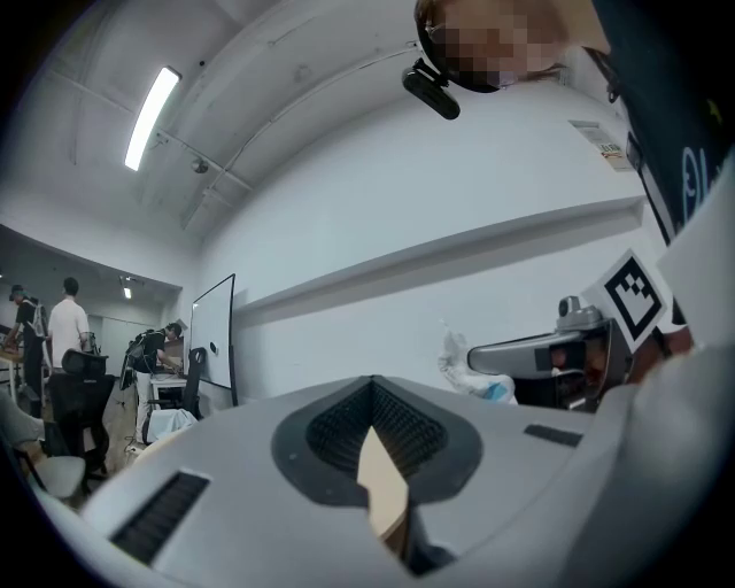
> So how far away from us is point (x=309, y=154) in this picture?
4.6 feet.
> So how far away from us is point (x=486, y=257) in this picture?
2.4 feet.
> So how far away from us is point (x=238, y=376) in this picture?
4.5 feet.
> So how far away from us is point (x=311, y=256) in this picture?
3.3 feet.
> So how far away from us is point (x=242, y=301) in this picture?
4.2 feet.
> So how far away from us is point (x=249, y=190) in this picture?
5.9 feet.
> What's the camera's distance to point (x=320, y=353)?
3.4 feet.
